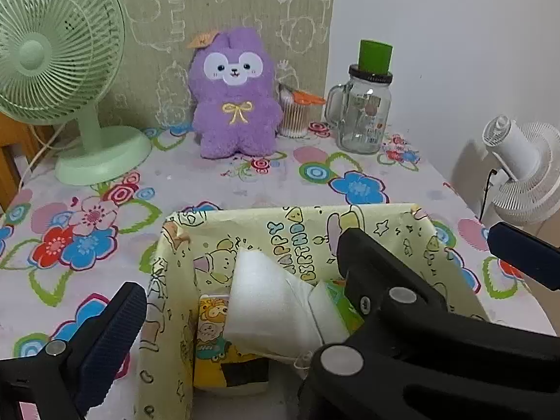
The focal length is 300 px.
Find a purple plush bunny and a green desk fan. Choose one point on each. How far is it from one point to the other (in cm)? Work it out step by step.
Purple plush bunny: pixel (232, 95), depth ≈ 41.5 cm
Green desk fan: pixel (53, 66), depth ≈ 25.0 cm
Difference in the image plane ≈ 19.1 cm
Depth difference = 41.5 − 25.0 = 16.5 cm
Straight-line distance = √(difference in the image plane² + depth difference²) = √(19.1² + 16.5²) = 25.2 cm
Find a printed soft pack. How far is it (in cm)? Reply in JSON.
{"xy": [212, 343], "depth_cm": 19.2}
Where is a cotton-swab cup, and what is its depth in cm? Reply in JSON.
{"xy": [294, 114], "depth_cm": 48.7}
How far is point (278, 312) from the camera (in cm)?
18.2
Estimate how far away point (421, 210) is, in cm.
21.2
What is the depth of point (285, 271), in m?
0.220
